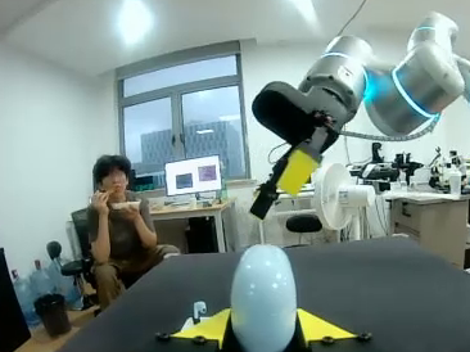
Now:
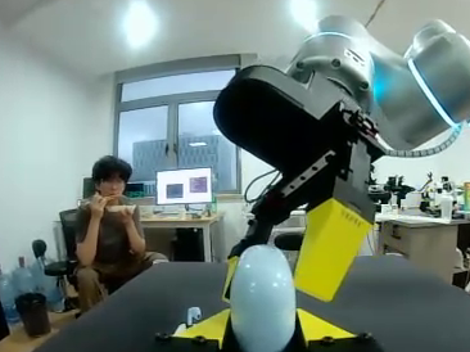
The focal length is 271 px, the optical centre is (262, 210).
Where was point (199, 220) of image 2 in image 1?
[210, 208]
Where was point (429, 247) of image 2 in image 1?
[439, 223]
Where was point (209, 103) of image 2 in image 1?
[213, 91]
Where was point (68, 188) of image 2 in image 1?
[79, 187]
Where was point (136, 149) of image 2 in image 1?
[144, 141]
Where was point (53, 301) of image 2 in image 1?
[71, 300]
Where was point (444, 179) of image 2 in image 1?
[453, 153]
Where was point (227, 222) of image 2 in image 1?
[239, 208]
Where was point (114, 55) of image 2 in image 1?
[110, 55]
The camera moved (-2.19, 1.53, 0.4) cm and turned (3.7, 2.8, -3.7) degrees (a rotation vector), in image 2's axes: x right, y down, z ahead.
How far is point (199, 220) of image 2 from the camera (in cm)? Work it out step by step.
Match in image 1: (210, 208)
Lens distortion: small
With the camera's turn undone = (210, 208) rotated by (-3.7, -2.8, 3.7) degrees = (196, 222)
Disparity in x = 196 - 199 = -3 px, too small to triangulate
Depth ~ 205.9 cm
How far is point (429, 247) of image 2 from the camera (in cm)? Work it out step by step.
Match in image 1: (439, 223)
Lens distortion: too large to triangulate
Depth ~ 134.1 cm
